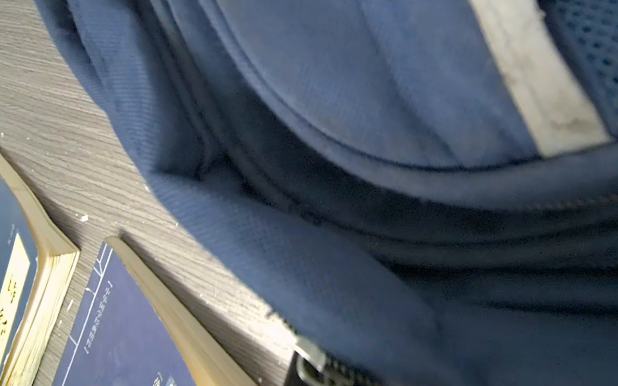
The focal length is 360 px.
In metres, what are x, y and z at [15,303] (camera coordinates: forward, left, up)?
(0.264, 0.192, -0.065)

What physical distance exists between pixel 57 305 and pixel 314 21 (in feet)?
0.90

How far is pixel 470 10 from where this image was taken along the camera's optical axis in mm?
61

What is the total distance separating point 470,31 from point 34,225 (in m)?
0.29

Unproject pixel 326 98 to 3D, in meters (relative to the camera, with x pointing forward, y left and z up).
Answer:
(0.077, -0.004, 0.020)

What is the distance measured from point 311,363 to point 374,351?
0.01 metres

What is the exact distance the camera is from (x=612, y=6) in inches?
2.11

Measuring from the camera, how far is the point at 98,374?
0.23 metres

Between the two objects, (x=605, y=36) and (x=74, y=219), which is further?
(x=74, y=219)

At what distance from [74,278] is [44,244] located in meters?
0.03

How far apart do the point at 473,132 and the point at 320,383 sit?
58mm

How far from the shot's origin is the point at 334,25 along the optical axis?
77mm

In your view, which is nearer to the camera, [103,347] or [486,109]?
[486,109]

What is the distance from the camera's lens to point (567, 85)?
5.6 centimetres

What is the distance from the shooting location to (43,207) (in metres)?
0.28

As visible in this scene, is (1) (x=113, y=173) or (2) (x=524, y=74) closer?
(2) (x=524, y=74)

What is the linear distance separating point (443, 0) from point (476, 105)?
0.02 metres

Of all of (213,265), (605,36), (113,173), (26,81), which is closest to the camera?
(605,36)

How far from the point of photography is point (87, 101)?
24.3 centimetres

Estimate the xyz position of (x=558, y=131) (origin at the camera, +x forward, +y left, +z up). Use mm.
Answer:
(58, -42, 10)

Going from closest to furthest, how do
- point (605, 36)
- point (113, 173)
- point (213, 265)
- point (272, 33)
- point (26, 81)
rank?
point (605, 36), point (272, 33), point (213, 265), point (113, 173), point (26, 81)

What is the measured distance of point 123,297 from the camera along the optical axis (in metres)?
0.22

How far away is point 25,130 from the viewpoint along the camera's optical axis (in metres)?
0.28
